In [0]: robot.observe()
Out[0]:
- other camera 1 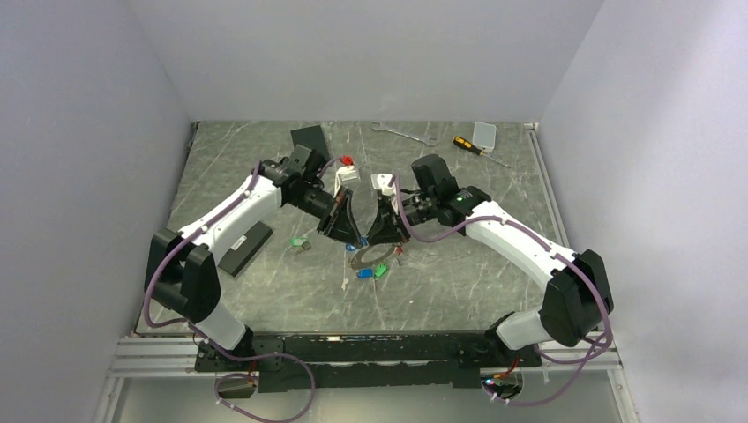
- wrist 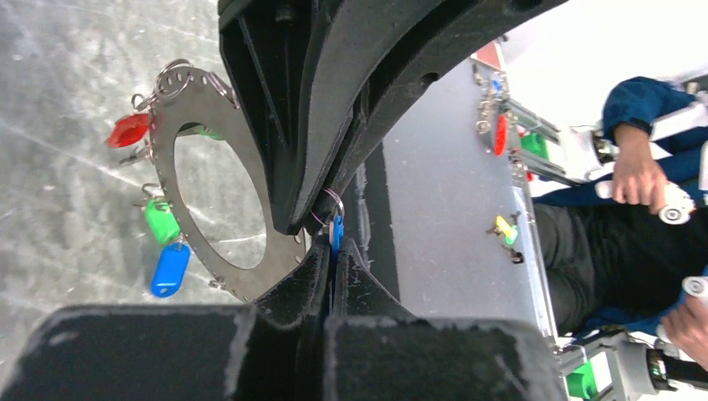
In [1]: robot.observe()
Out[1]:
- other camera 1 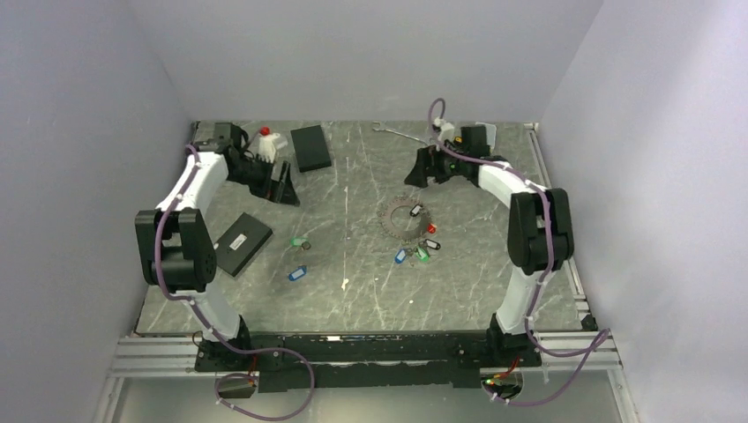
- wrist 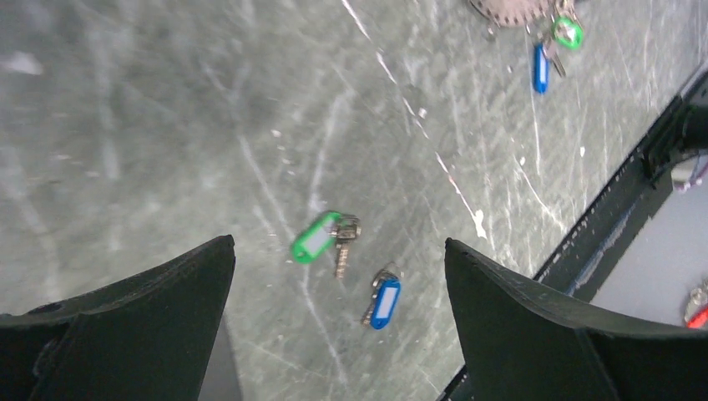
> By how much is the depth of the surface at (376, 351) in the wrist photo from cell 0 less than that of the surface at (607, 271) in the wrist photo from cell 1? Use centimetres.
46.5 cm.
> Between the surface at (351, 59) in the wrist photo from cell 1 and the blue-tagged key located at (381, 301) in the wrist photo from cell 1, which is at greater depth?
The blue-tagged key located at (381, 301) in the wrist photo from cell 1.
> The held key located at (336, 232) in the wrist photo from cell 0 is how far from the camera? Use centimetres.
13.3 cm.
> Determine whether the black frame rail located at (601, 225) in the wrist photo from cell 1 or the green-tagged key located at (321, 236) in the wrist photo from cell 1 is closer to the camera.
The green-tagged key.
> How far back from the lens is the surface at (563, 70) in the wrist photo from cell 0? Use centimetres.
118.5 cm.
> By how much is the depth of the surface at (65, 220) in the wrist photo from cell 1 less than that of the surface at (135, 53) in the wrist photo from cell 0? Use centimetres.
11.3 cm.
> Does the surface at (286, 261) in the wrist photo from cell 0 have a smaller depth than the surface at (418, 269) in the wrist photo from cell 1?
Yes.
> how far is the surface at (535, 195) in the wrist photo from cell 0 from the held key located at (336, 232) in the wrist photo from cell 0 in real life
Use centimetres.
99.9 cm.
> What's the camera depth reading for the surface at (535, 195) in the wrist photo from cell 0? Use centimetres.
99.2 cm.
